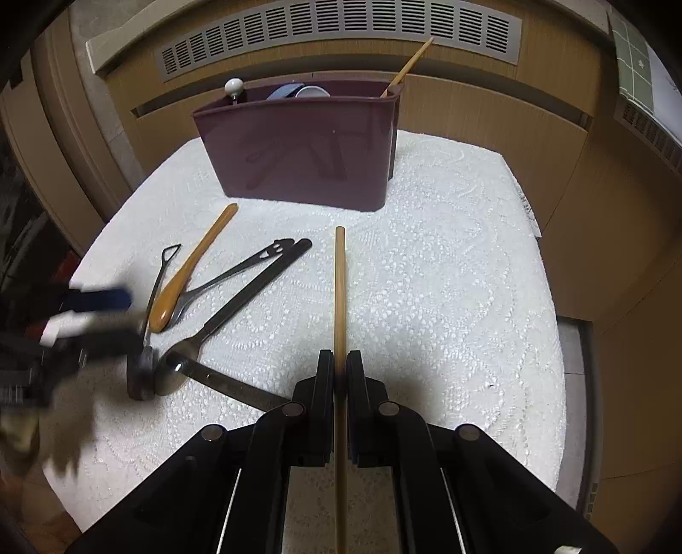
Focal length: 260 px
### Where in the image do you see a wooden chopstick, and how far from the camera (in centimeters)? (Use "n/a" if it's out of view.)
<340, 289>, 17.0 centimetres

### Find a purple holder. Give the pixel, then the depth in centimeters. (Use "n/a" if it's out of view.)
<307, 144>, 18.3 centimetres

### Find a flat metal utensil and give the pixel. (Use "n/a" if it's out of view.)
<230, 382>

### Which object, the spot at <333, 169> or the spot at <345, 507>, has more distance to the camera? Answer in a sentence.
As for the spot at <333, 169> and the spot at <345, 507>, the farther away is the spot at <333, 169>.

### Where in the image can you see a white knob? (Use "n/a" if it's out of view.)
<233, 87>

